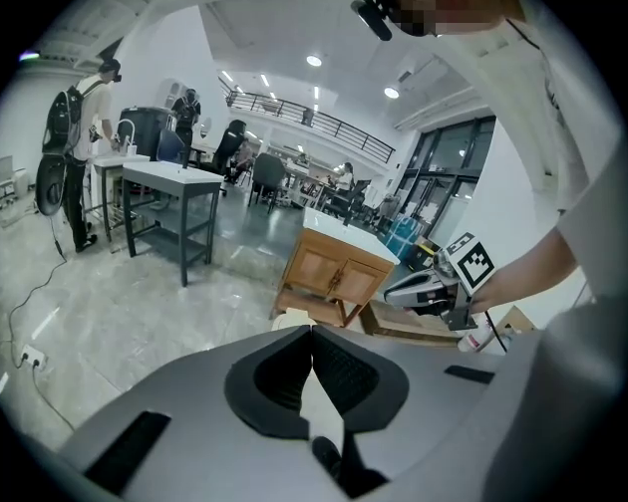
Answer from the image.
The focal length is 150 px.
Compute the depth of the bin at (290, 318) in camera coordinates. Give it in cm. 64 cm
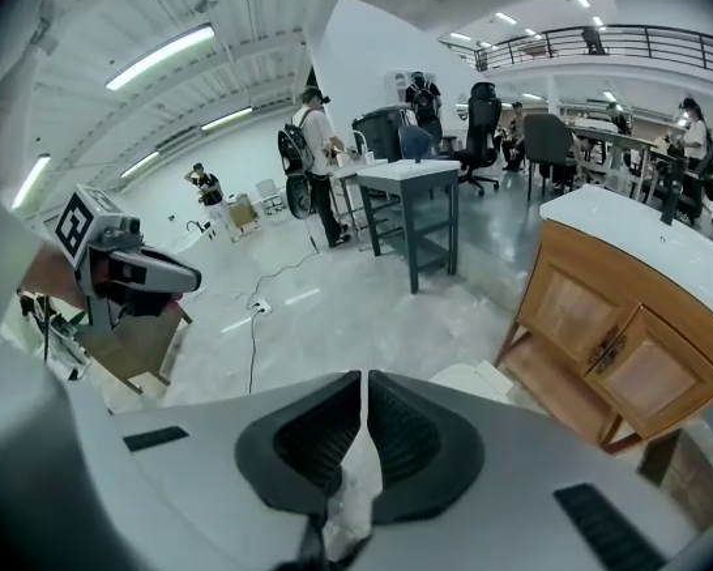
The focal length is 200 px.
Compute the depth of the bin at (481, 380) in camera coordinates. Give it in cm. 43 cm
